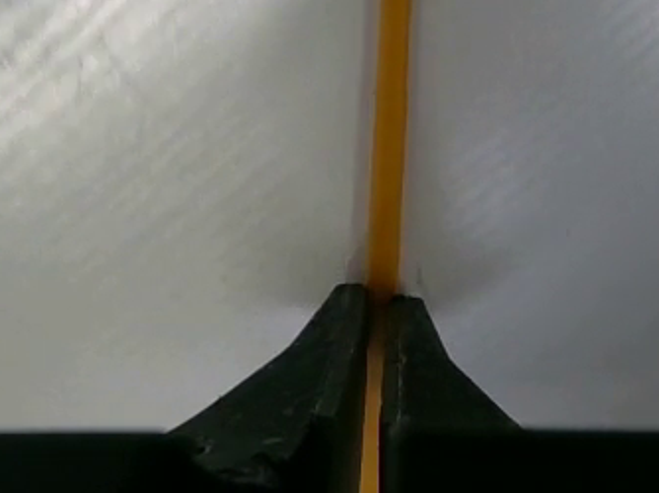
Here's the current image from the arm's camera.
Question: Could you figure out which of the point at <77, 4> and the point at <137, 322> is farther away?
Answer: point at <137, 322>

Question: Can you see a thin orange plastic utensil? True or false?
Answer: True.

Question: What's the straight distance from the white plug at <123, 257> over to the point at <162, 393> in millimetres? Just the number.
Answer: Not in this picture.

Question: Camera-to-point at <135, 298> range in millimetres? Just the number.
Answer: 150

